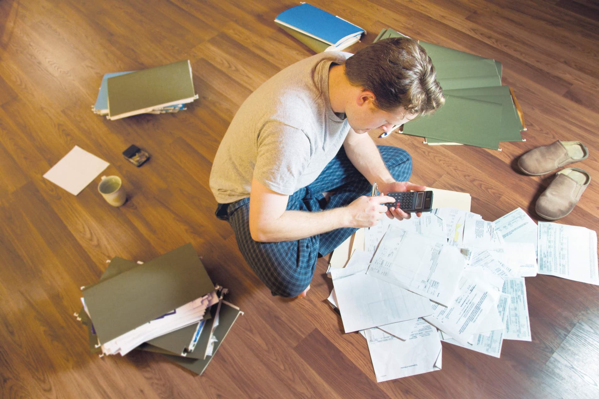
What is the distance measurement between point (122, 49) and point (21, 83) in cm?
57

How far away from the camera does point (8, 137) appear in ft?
5.93

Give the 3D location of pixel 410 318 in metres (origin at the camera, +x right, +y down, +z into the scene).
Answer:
(0.38, 0.40, 1.23)

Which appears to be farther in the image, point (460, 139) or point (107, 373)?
point (460, 139)

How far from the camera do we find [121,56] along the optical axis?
2.09m

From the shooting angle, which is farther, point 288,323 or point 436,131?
point 436,131

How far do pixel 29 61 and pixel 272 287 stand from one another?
206 centimetres

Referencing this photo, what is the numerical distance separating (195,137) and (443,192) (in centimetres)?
116

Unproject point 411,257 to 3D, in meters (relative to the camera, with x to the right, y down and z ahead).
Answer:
(0.41, 0.21, 1.33)

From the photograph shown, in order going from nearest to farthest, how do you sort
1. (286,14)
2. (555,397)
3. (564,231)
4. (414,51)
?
1. (414,51)
2. (555,397)
3. (564,231)
4. (286,14)

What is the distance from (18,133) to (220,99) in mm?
1019

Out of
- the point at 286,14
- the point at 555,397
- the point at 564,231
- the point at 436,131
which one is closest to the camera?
the point at 555,397

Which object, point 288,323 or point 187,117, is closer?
point 288,323

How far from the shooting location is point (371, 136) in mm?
1679

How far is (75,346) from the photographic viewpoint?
1280 mm

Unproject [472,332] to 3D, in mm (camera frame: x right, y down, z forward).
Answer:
(571, 441, 1196)

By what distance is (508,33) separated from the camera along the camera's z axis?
78.0 inches

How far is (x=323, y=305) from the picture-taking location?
1.30 m

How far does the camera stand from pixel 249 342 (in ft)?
4.11

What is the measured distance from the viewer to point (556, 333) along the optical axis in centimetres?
121

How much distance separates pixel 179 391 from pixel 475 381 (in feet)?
3.13

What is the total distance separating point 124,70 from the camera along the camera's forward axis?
2023mm

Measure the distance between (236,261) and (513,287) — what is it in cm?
101
